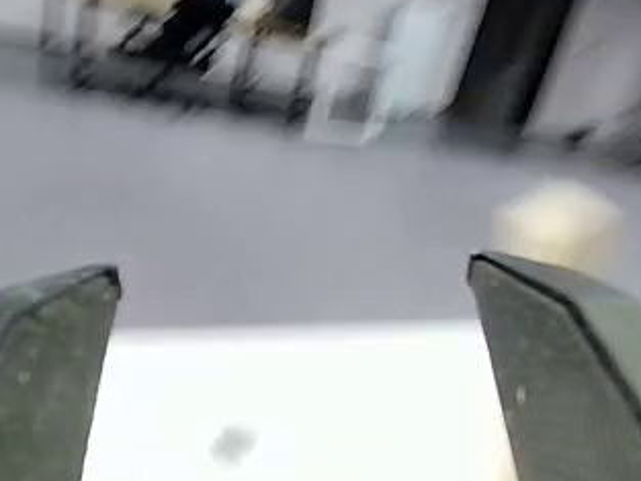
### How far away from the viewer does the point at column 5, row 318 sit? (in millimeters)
~66 mm

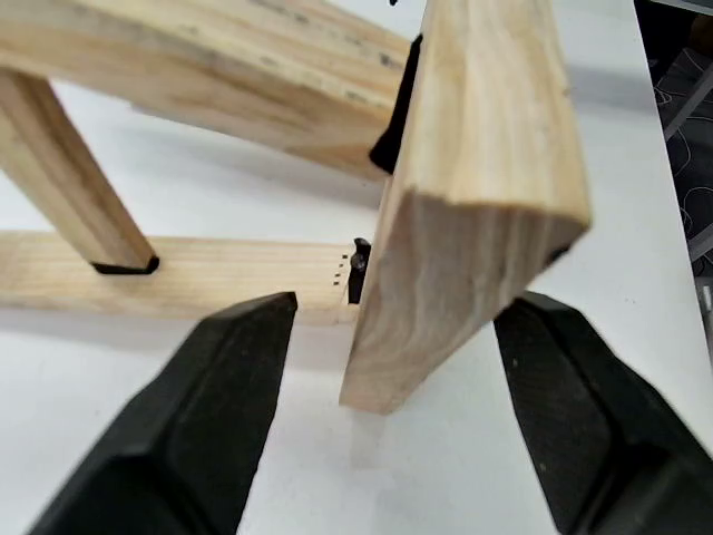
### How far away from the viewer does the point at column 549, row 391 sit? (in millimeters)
~67 mm

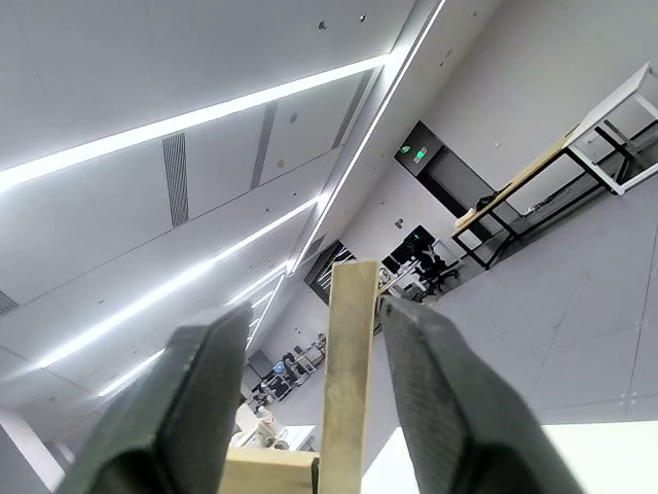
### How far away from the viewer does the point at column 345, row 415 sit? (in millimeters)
~123 mm

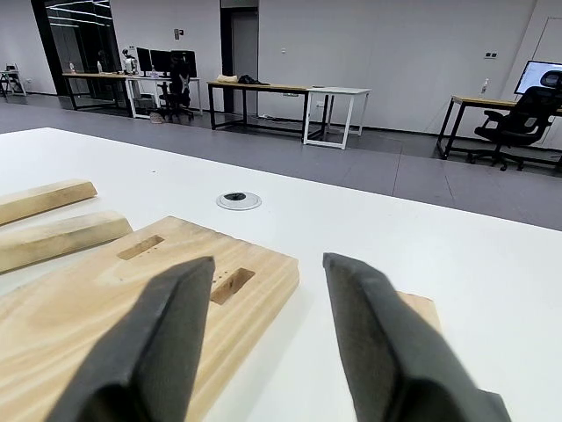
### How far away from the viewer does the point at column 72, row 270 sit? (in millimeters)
~172 mm

